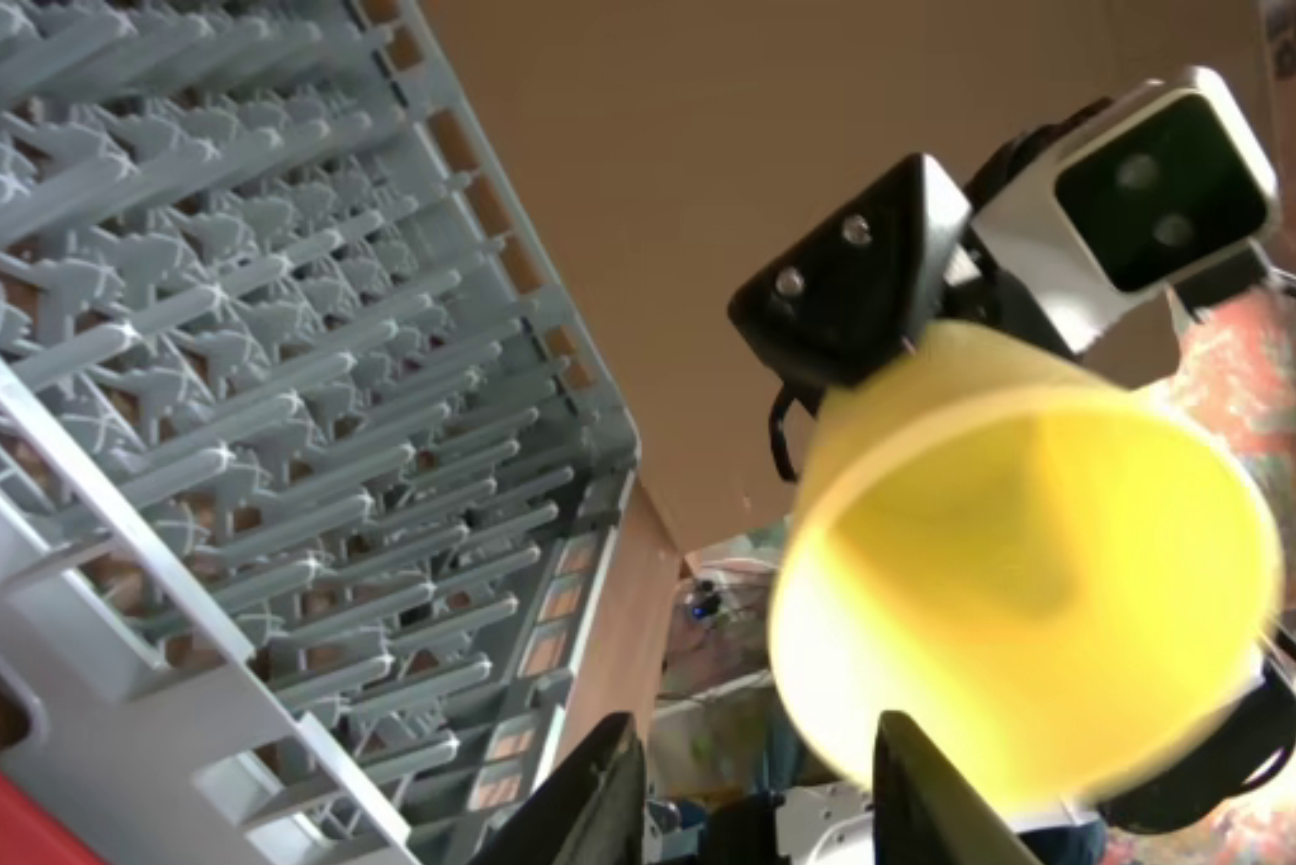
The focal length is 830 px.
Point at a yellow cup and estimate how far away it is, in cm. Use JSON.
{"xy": [1030, 582], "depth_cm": 17.2}
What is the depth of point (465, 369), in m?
0.554
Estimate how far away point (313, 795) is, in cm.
29.5
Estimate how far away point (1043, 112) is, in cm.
87.4
